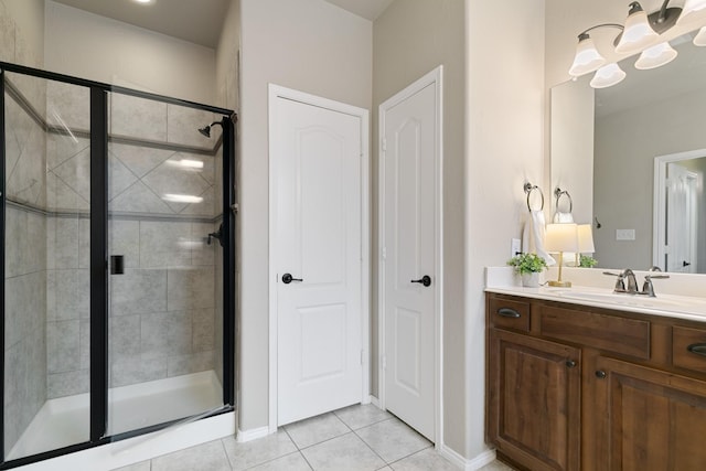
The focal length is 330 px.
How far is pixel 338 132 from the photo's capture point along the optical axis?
2.43 meters

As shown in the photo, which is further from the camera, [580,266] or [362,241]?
[362,241]

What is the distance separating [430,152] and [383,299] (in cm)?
109

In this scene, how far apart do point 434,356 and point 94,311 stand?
1.95 m

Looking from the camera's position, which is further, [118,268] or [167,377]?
[167,377]

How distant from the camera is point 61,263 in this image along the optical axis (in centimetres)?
240

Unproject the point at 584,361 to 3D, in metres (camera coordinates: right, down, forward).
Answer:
(1.01, 0.55, 1.45)

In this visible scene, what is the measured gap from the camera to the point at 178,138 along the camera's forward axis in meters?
2.48

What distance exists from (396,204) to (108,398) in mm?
2116

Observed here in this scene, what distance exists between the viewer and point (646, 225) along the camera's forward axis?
1.81 meters

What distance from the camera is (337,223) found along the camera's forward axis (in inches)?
95.5

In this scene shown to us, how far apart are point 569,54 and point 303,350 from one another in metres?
2.57

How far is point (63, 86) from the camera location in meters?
2.25

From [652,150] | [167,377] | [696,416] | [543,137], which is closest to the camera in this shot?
[696,416]

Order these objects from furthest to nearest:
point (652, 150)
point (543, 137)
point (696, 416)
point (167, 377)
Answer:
point (167, 377) → point (543, 137) → point (652, 150) → point (696, 416)

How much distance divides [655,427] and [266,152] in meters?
2.29

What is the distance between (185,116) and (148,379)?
6.50 feet

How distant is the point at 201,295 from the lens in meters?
2.79

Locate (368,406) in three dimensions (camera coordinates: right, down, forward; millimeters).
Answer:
(121, 1292, 2496)

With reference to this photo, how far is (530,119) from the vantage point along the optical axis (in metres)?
2.11

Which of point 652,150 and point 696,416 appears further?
point 652,150

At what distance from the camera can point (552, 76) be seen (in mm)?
2143

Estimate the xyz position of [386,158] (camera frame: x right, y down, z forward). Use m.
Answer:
(0.25, -0.57, 2.43)
